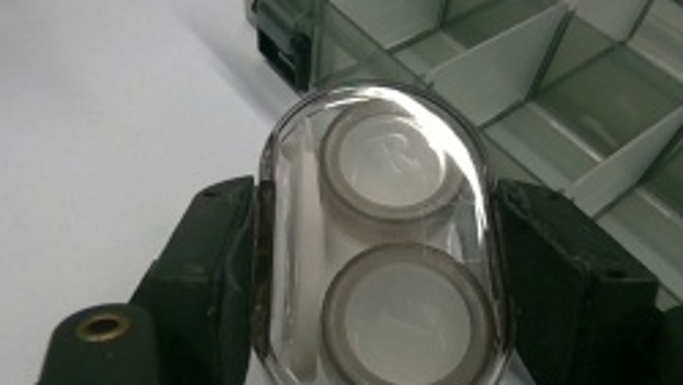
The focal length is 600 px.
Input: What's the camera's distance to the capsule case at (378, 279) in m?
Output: 0.079 metres
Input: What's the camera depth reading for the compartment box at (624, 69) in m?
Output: 0.186 metres
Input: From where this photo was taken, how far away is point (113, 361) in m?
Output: 0.060 metres
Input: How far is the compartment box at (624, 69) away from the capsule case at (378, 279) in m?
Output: 0.144 metres
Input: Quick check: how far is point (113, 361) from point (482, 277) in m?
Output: 0.047 metres
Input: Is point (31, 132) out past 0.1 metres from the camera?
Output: yes
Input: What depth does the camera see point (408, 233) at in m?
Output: 0.084 metres
